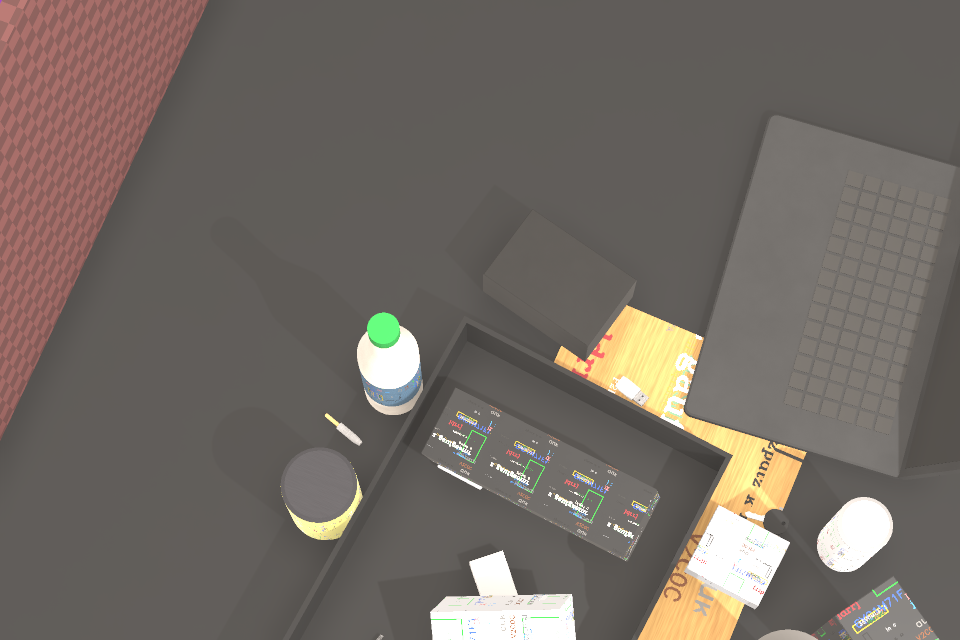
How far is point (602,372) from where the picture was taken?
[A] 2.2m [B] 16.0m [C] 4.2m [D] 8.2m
A
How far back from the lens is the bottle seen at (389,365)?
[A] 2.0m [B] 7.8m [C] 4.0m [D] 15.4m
A
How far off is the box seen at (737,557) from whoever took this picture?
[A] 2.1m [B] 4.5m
A
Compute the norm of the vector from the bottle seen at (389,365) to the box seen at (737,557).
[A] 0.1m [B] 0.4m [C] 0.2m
B
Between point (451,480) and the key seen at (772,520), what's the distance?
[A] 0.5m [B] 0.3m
B
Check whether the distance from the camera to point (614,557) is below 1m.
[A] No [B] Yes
A
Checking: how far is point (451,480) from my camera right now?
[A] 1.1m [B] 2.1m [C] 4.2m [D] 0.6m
B
